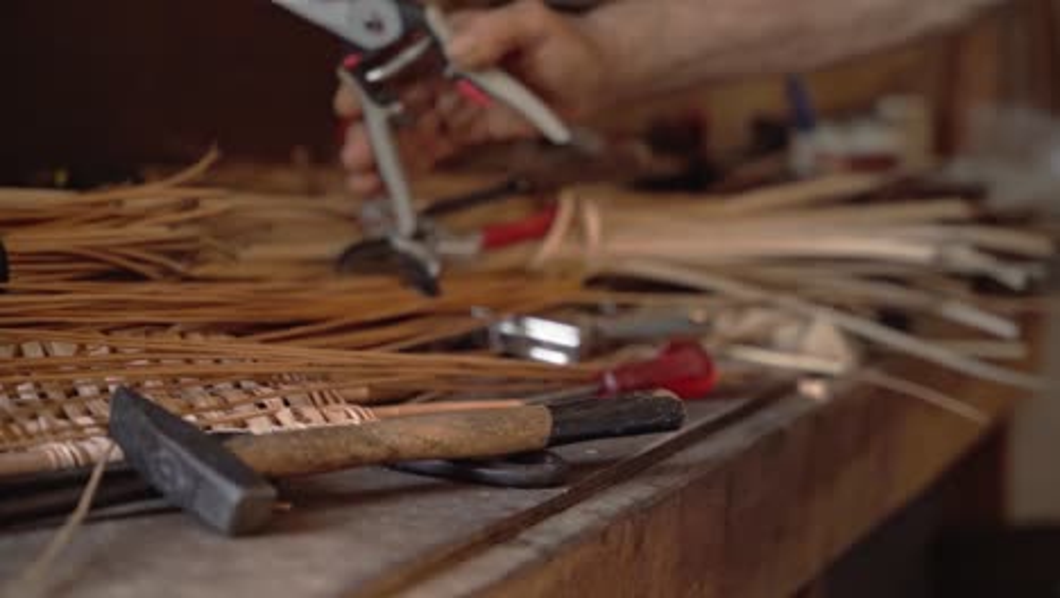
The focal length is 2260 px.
the hammer head near (191,467) distance from viewpoint:
104.8 centimeters
